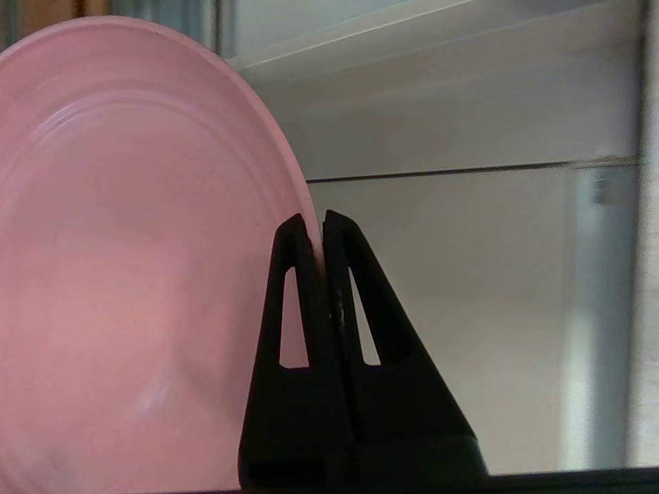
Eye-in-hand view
Estimate the camera's range to point [95, 309].
=> 18.7 centimeters
depth from camera for point [226, 182]
=> 16.4 centimeters
Estimate the distance from the camera to point [61, 204].
=> 18.9 centimeters
If you measured straight from point [95, 309] to point [191, 169] with a ruler, what would you get?
=> 7.7 centimeters
Please report the distance between the lens and point [42, 265].
=> 19.0 centimeters
